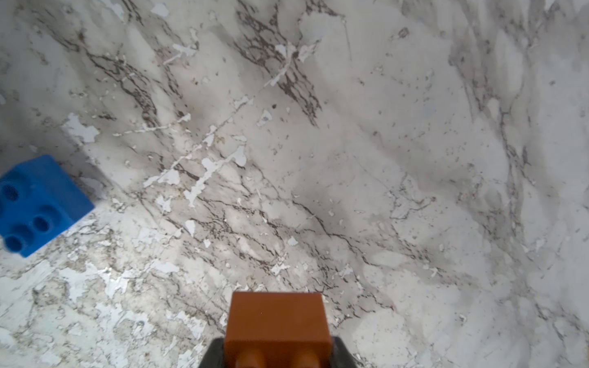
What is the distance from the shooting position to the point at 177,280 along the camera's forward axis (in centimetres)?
15.9

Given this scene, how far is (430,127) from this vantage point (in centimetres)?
19.8

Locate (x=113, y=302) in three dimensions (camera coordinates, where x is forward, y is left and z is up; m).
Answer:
(0.148, 0.106, -0.065)

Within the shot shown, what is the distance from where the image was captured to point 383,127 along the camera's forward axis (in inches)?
7.31

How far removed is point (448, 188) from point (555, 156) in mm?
104

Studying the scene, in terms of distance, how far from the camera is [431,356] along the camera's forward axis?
0.804ft

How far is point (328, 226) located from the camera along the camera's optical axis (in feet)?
0.611

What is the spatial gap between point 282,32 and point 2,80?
0.135 m

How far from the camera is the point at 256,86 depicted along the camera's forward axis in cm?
15.4

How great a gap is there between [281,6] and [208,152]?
0.271 ft

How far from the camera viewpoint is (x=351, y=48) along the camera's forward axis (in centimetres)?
16.9

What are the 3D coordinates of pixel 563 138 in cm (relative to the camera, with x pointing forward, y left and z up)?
(24.2, -21.3, 3.3)

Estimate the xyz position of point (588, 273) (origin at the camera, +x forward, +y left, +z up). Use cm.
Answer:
(29.2, -28.6, -8.3)

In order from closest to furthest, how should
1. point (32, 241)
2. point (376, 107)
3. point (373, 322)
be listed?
point (32, 241) < point (376, 107) < point (373, 322)

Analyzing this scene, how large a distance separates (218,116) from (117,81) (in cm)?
5.1

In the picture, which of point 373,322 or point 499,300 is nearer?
point 373,322

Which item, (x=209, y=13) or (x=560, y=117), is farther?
(x=560, y=117)

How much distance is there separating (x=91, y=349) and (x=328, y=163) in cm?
17.9

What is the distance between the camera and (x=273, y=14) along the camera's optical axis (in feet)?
0.495

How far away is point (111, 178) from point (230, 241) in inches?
2.89

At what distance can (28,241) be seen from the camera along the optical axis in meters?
0.109

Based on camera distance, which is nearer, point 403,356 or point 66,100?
point 66,100

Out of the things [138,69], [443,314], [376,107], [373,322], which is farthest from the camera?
[443,314]
